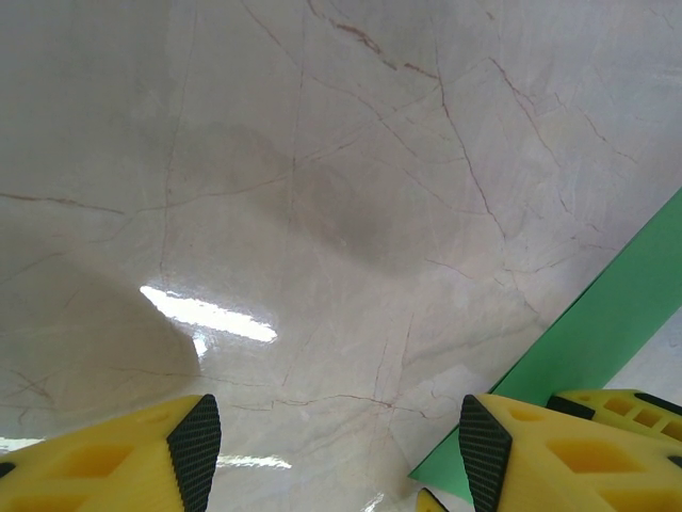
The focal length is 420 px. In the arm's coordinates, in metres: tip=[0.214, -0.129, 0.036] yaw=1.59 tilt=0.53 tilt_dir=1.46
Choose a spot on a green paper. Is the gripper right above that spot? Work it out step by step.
Green paper: pixel (631, 299)
Spot straight below the gripper: (294, 355)
Offset right in the image ≈ 0.177 m
Offset up in the image ≈ -0.043 m, ignoring height (the point only appears above the landing spot because of the viewpoint)
Image right, in the arm's axes = (cos(yaw), sin(yaw)) = (cos(1.59), sin(1.59)) = (-0.019, 1.000)
Image up, in the arm's axes = (-sin(yaw), cos(yaw)) = (-1.000, -0.019)
Move = offset right · image right + offset up · image up = 0.177 · (-0.019, 1.000) + (-0.043) · (-1.000, -0.019) = (0.040, 0.178) m
New position = tip + move = (0.214, -0.129) + (0.040, 0.178) = (0.254, 0.049) m
Length of the move = √(0.040² + 0.178²) = 0.182 m
Lined up (within 0.02 m)? 0.182 ≥ 0.02, so no
